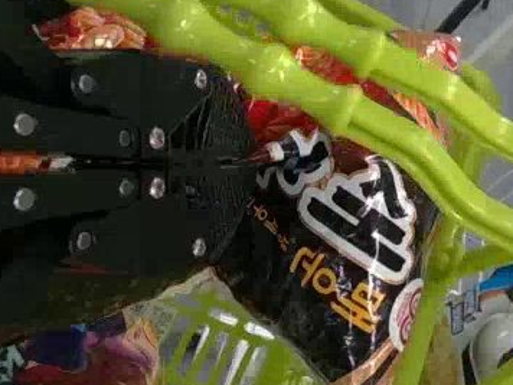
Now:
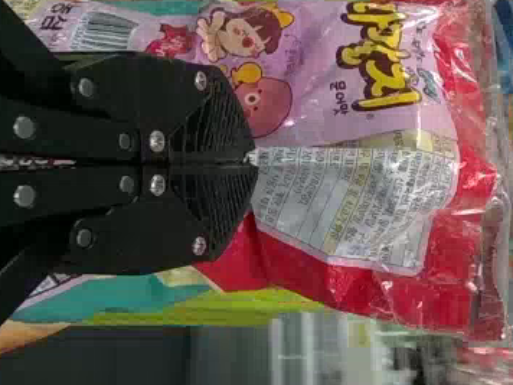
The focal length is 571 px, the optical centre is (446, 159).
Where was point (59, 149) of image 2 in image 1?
on the gripper
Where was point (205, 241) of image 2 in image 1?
on the gripper
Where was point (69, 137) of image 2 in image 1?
on the gripper
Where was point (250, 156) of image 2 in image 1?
moved
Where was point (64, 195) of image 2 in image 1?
on the gripper
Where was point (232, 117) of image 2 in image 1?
on the gripper
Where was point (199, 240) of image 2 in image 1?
on the gripper
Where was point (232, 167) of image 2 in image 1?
on the gripper
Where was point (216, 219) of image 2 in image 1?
on the gripper
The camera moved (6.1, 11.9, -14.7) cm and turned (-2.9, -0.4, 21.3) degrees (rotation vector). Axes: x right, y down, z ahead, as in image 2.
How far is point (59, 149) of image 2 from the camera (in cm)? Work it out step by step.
Same point in image 1: it moves with the camera, so can't triangulate
Depth ≈ 10.2 cm
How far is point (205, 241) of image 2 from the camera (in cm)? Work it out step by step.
Same point in image 1: it moves with the camera, so can't triangulate
Depth ≈ 15.2 cm
